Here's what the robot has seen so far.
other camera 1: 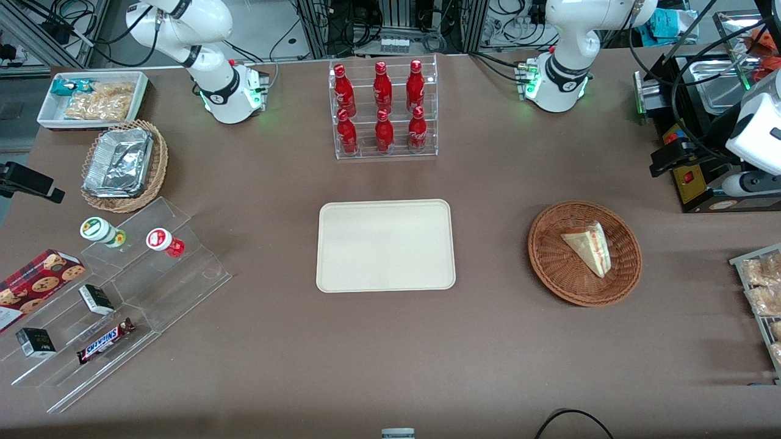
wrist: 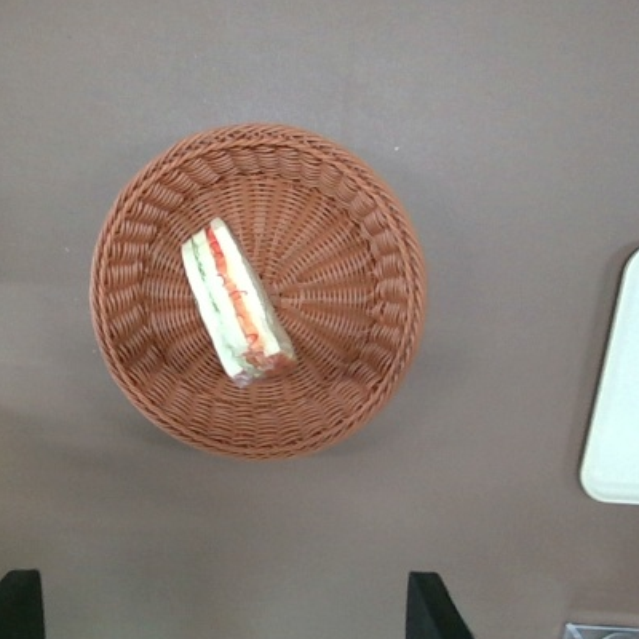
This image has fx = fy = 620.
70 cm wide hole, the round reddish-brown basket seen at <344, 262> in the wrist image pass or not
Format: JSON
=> {"result": true}
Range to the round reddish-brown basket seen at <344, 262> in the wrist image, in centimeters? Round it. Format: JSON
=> {"result_cm": 57}
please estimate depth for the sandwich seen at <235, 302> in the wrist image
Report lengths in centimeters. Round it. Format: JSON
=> {"result_cm": 50}
